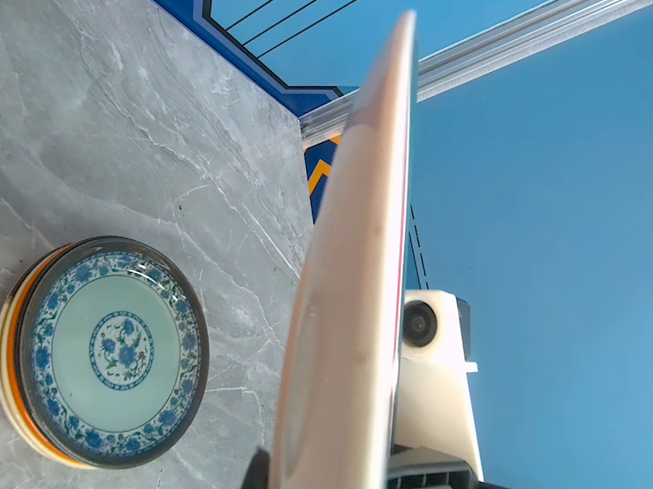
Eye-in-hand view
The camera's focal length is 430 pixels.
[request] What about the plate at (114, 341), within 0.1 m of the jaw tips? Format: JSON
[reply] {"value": false}
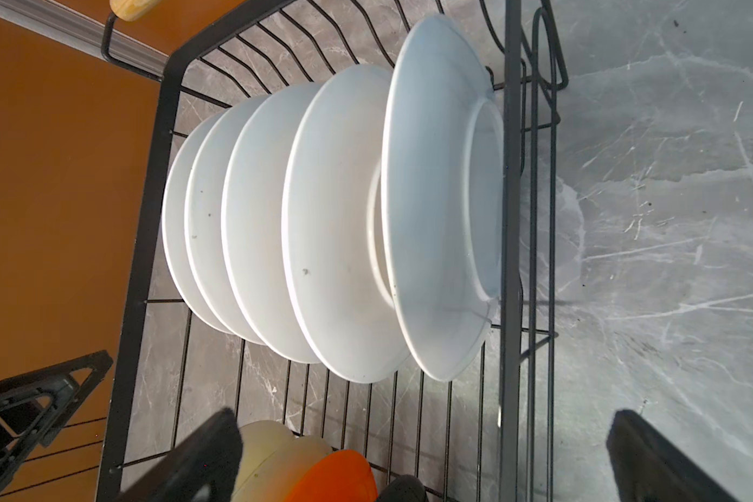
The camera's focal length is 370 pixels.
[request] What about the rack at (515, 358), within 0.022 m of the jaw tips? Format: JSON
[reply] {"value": false}
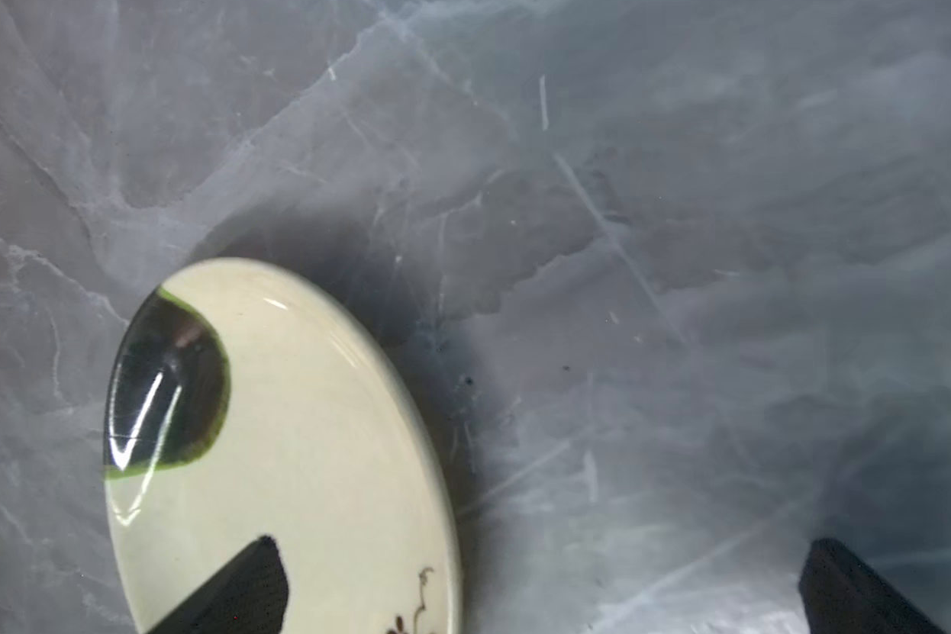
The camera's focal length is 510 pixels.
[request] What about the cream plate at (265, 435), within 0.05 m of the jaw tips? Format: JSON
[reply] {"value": false}
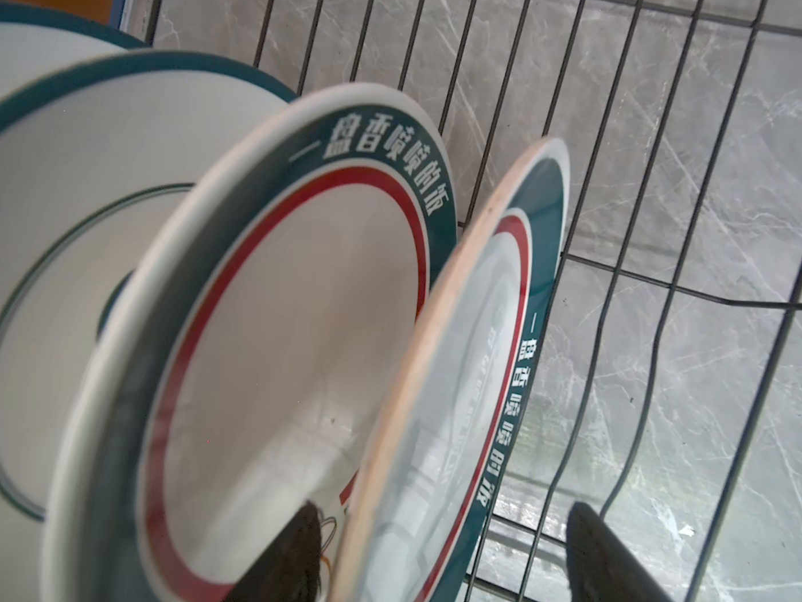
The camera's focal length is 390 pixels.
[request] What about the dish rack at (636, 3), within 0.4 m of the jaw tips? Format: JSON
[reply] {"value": true}
